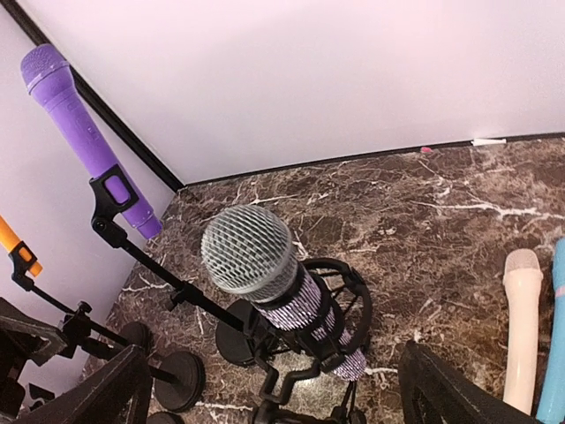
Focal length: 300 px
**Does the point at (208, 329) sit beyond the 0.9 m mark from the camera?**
nope

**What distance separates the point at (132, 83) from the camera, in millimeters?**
643 mm

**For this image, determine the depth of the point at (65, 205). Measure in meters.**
0.657 m

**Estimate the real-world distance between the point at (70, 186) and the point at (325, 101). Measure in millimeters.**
660 mm

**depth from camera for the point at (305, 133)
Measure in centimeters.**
60.6 cm

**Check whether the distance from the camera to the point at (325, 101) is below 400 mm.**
nope

